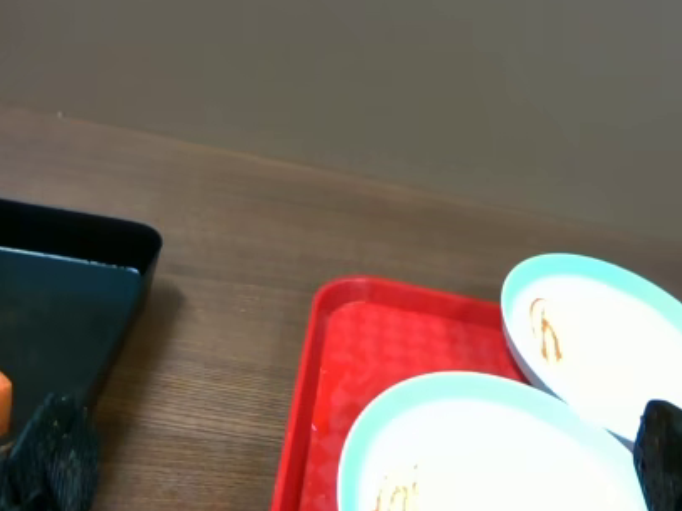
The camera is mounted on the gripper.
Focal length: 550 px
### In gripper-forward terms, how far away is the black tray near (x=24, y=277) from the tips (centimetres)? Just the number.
22.8

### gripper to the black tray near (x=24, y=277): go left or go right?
left

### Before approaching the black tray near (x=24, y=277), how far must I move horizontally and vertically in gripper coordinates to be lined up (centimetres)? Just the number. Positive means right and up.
(-21.8, -10.2)

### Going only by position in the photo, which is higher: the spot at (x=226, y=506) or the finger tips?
the finger tips

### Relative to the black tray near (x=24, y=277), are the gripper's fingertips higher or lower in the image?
lower

